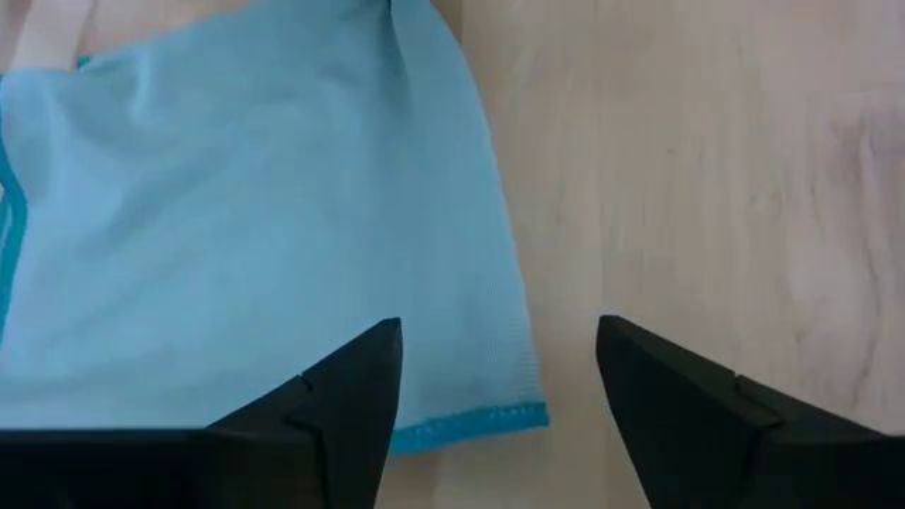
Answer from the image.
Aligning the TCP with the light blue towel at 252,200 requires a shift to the left.
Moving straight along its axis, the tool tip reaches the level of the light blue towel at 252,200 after 0.077 meters.
